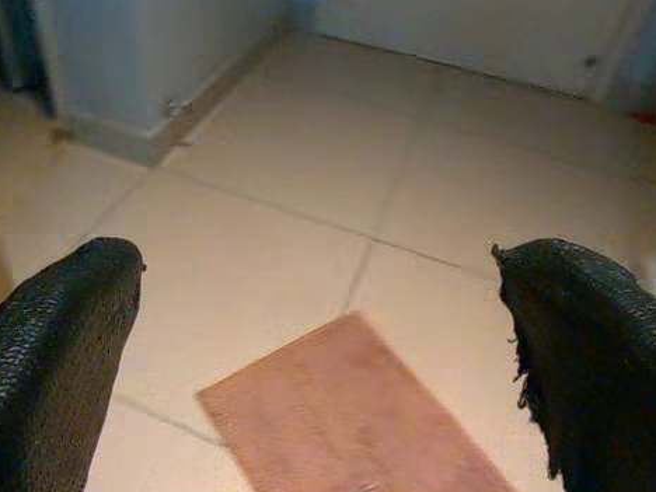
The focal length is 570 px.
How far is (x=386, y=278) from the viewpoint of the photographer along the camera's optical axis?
1.082m

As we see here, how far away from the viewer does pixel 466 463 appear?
2.876 ft

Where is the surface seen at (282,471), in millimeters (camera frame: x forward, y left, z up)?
(838, 67, -323)

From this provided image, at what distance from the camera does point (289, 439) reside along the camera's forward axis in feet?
2.847

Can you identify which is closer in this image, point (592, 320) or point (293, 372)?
point (592, 320)

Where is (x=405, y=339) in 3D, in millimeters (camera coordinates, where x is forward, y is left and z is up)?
(999, -131, -159)

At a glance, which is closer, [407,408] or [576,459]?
[576,459]

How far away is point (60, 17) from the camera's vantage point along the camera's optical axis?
3.429 ft

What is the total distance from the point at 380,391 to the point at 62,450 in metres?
0.899

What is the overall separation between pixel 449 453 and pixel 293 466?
0.763ft

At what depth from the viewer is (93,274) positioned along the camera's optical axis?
78mm

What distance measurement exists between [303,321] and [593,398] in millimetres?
924

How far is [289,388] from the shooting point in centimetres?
91.9

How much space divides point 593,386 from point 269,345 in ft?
2.953

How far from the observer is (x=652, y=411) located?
0.236ft

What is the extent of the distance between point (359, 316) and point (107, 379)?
94.5 centimetres

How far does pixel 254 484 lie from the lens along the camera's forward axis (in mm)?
822

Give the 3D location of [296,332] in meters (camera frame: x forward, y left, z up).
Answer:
(0.983, 0.055, -0.147)

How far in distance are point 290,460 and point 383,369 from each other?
0.702 feet

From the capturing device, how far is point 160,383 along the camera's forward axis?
35.11 inches

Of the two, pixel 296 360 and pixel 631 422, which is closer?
pixel 631 422
